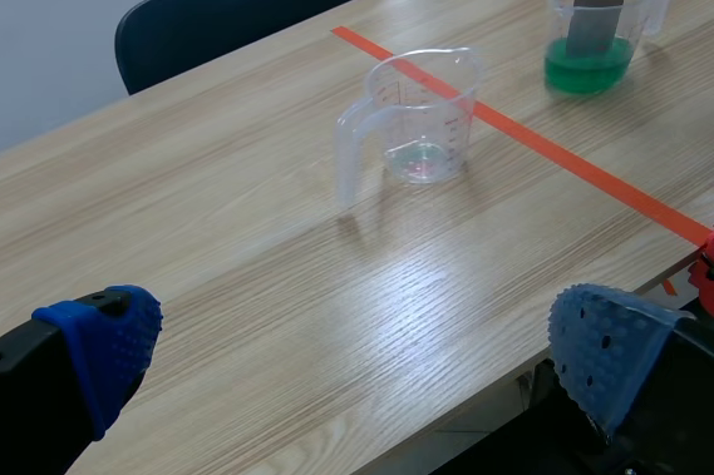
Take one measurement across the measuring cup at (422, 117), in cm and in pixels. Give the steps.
Real span ≈ 11.2 cm
Edges: (335, 142), (474, 103)
Span in the image = √((474 - 335)² + (142 - 103)²) = 144 px
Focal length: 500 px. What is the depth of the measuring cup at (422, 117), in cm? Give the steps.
Depth = focal length × real span / span in the image = 500 × 11.2 / 144 = 38.9 cm
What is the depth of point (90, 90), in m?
0.960
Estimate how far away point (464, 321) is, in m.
0.343
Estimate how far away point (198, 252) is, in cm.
43.7
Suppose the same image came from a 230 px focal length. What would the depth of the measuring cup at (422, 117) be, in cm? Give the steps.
Depth = focal length × real span / span in the image = 230 × 11.2 / 144 = 17.9 cm
